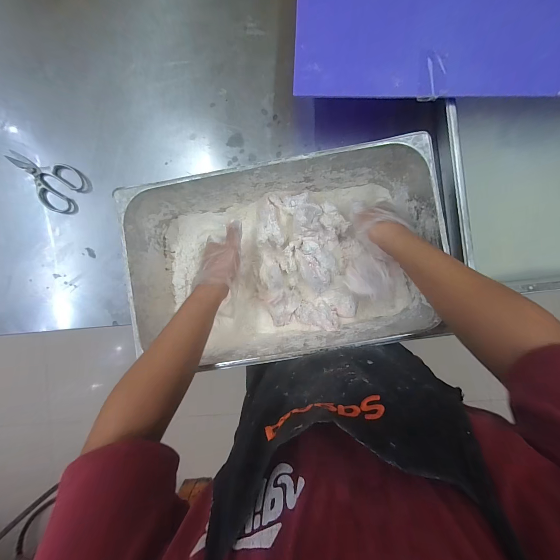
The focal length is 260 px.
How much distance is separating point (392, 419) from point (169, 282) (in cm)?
46.3

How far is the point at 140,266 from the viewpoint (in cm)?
46.5

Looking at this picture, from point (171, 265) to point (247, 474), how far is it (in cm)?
42.8

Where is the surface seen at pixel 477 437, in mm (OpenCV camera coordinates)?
(157, 125, 207)

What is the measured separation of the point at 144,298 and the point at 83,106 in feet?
1.551

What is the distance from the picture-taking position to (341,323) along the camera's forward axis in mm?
524

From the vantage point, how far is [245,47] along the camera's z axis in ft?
1.856

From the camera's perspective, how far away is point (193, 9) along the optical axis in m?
0.579

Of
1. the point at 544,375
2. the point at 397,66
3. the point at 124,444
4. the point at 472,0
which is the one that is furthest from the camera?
the point at 472,0

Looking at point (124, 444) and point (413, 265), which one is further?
point (413, 265)

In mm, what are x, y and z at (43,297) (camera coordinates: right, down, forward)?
(-699, 51, 775)

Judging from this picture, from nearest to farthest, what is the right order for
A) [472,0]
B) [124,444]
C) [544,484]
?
[544,484], [124,444], [472,0]

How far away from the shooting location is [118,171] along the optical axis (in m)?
0.601

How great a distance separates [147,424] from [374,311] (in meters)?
0.437

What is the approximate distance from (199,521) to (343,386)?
17.6 centimetres

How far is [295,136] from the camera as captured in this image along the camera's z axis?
57.4cm

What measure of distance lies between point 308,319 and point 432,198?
0.298m

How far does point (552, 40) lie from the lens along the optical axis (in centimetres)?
53.8

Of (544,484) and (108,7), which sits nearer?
(544,484)

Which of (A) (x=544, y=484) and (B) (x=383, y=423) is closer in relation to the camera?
(A) (x=544, y=484)

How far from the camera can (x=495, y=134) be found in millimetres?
537

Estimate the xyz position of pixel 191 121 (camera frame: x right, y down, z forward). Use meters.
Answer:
(-0.202, -0.361, 0.596)

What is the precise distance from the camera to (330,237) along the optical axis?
0.509 m
